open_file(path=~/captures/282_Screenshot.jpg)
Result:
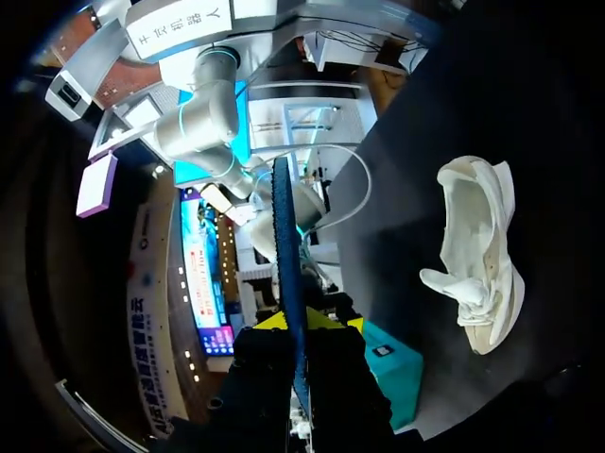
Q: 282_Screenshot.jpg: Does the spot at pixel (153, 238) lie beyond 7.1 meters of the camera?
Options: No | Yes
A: No
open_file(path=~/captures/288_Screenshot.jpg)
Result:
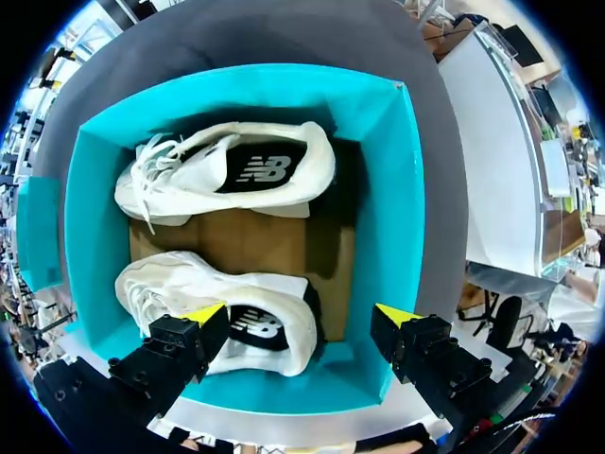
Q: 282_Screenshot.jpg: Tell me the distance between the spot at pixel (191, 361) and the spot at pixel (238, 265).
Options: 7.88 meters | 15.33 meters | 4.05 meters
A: 4.05 meters
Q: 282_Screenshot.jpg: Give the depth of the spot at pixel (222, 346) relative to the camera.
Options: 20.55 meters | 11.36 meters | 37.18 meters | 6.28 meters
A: 6.28 meters
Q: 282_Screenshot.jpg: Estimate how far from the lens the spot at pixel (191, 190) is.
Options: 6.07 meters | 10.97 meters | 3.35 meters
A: 6.07 meters
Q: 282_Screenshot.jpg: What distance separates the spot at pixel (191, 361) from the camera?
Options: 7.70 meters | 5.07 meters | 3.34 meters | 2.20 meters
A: 5.07 meters
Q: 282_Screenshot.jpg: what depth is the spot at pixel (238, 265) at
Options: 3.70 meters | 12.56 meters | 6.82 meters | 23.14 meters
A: 6.82 meters
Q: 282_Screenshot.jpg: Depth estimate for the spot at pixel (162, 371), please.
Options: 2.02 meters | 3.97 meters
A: 3.97 meters
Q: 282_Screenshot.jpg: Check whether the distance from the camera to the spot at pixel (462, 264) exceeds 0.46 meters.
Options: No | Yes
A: No
